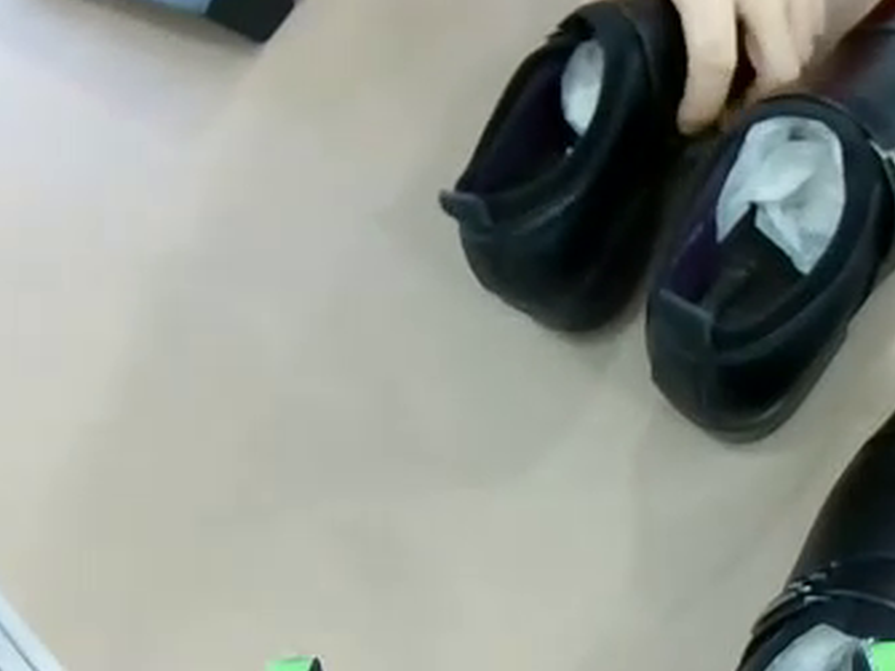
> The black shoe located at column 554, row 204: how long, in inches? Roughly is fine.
6 in
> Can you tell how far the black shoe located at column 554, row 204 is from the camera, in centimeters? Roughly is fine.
39 cm
